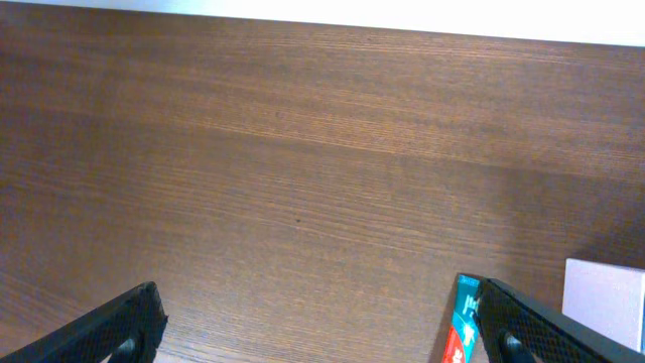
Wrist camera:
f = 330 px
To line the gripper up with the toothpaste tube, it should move 5 inches right and 8 inches down.
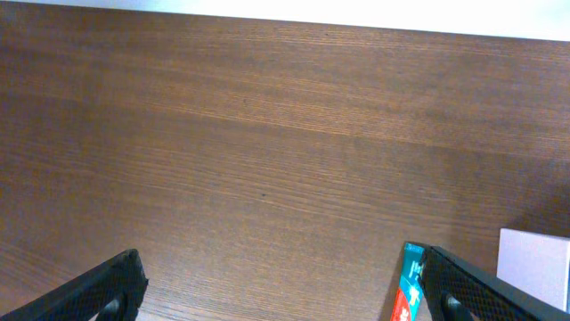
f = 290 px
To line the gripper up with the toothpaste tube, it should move 5 inches right and 8 inches down.
